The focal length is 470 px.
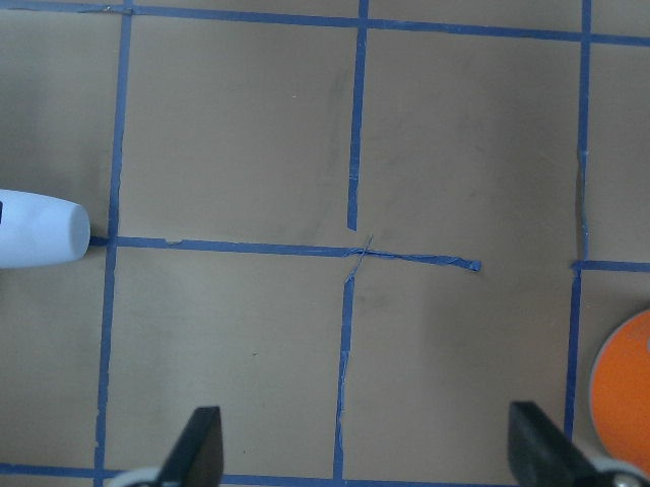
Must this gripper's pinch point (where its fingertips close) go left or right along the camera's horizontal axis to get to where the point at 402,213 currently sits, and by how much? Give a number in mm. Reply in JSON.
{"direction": "right", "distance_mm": 66}

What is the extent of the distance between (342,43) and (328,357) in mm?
324

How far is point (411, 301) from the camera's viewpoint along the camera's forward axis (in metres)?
0.484

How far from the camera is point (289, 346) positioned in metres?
0.480

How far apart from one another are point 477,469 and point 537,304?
0.590 feet

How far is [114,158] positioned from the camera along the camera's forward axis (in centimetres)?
48.0

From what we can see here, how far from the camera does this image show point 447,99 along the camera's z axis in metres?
0.488

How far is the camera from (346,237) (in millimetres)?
484

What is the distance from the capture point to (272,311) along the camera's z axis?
18.92 inches

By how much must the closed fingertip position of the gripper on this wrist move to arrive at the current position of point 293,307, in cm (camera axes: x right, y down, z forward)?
(-4.6, 0.6, 32.1)

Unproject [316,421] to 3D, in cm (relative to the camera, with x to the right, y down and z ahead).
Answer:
(-1.0, 18.0, 48.0)

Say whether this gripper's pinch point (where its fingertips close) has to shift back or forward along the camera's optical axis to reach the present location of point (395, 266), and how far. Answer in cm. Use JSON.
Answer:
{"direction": "forward", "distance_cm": 32.4}

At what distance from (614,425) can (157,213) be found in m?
0.509

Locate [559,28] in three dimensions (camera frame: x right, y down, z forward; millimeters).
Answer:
(243, -227, 491)

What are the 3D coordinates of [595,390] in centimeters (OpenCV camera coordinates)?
(27.2, 14.7, 47.4)

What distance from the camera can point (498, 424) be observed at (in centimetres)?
48.3

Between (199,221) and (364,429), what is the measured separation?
27.1 cm

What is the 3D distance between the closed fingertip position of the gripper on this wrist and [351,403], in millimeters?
337

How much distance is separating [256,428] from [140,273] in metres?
0.197

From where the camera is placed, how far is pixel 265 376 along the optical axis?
0.479 metres

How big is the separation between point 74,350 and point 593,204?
55.3 cm

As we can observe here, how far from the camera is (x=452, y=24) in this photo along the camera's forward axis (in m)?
0.489
